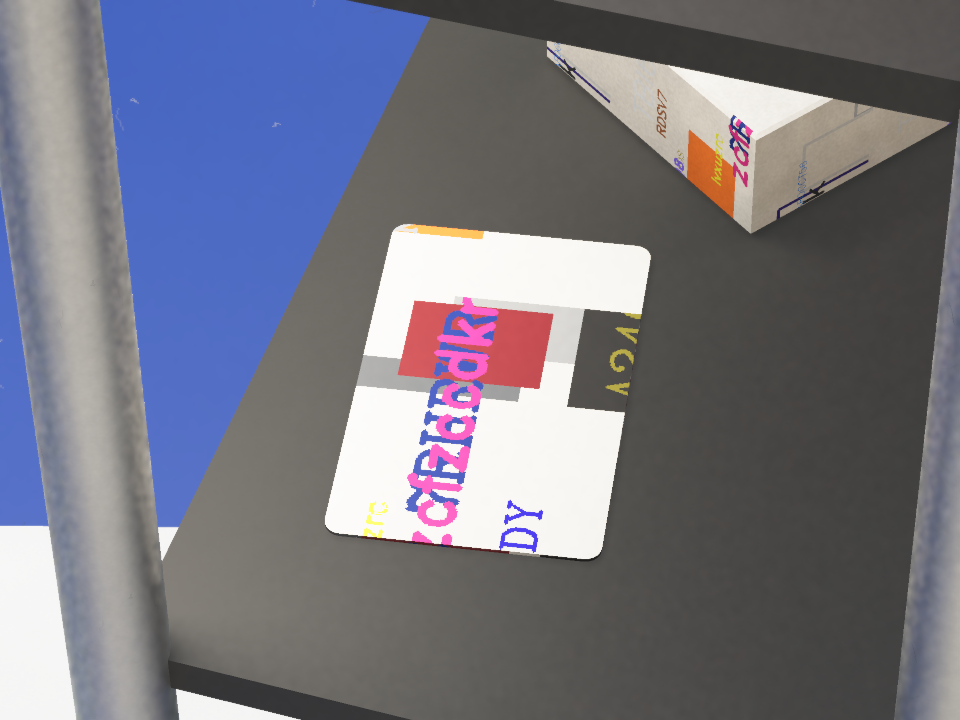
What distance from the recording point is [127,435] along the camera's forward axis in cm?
66.2

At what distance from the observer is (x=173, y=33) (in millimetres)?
1126

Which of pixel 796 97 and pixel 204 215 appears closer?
pixel 796 97

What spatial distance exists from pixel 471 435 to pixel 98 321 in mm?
129

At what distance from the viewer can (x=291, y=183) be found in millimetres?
1081

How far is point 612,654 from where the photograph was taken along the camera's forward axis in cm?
71.2

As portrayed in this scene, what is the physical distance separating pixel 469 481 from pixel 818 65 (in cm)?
20.3

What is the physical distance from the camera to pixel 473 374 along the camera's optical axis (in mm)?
761

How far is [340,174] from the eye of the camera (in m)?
1.083

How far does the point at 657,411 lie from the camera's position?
75.5cm

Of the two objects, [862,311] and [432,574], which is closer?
[432,574]

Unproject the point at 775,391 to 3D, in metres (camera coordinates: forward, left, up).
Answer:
(0.758, -0.059, -0.006)

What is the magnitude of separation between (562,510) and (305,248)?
0.338 m

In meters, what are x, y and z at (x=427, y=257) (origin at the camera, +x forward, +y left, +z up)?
(0.784, 0.011, 0.021)

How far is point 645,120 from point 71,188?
0.704 feet

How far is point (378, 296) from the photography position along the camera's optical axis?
77.7 centimetres
